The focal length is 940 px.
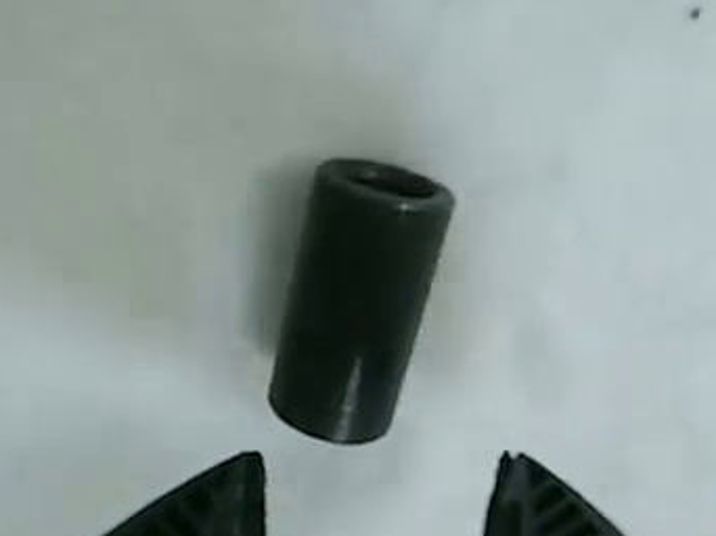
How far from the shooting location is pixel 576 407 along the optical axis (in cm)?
18.0

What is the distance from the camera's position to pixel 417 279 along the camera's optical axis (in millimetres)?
150

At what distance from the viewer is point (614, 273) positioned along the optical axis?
169mm

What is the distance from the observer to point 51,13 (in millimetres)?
153

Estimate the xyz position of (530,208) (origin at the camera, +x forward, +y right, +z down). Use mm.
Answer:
(164, 30, -10)

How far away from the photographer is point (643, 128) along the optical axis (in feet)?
0.52

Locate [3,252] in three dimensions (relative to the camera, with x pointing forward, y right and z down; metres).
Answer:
(0.170, -0.064, -0.003)

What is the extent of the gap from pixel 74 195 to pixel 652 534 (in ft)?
0.43

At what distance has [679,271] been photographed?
0.17 metres

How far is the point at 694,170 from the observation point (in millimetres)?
161

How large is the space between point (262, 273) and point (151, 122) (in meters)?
0.03

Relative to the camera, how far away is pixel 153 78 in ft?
0.52

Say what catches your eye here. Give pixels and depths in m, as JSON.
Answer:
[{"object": "black sleeve", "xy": [361, 296], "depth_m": 0.148}]

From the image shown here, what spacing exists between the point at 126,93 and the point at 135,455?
0.07 metres

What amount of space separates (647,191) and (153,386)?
0.10 m
